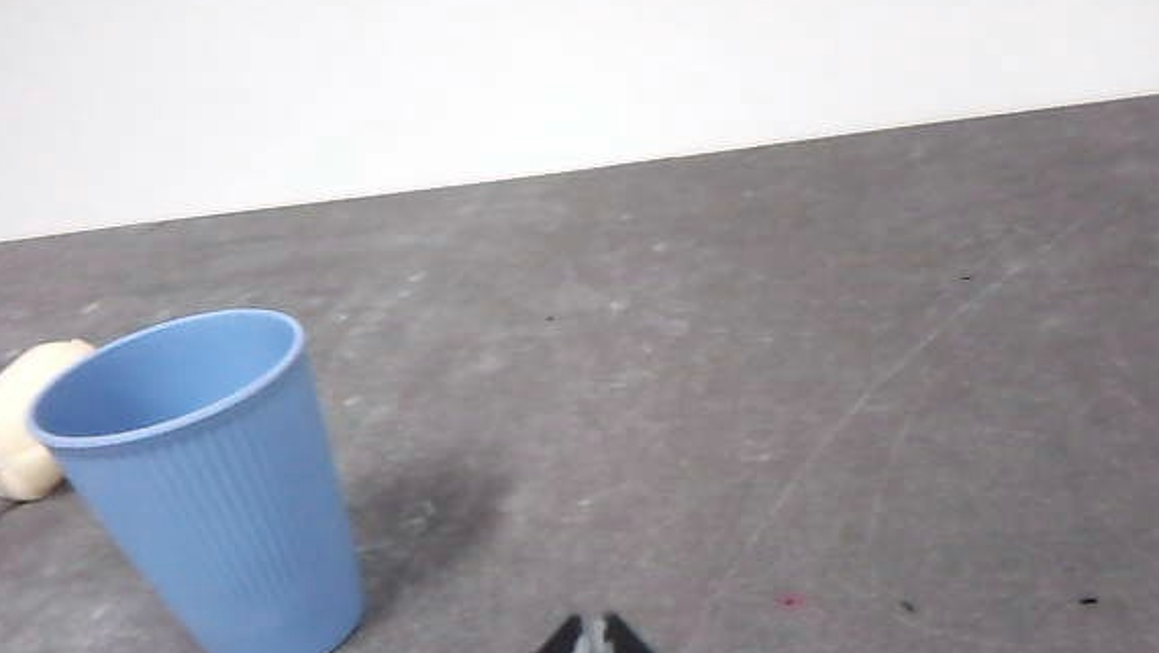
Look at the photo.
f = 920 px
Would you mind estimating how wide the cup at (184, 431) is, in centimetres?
Around 7.3 centimetres
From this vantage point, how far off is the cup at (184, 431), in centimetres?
Around 24.5 centimetres
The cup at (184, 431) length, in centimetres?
Around 12.1 centimetres
